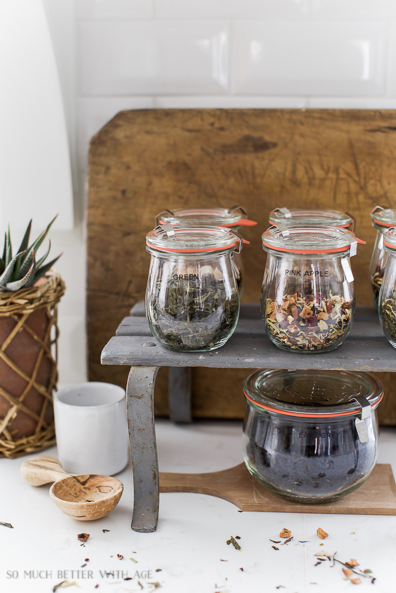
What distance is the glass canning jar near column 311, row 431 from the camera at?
62.2 cm
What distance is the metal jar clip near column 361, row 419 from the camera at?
62.6 cm
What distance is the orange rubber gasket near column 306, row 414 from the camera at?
61.6 cm
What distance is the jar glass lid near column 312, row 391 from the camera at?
66.5 cm
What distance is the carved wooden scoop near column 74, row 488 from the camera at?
64.6 cm
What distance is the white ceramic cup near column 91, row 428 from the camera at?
68.0 cm
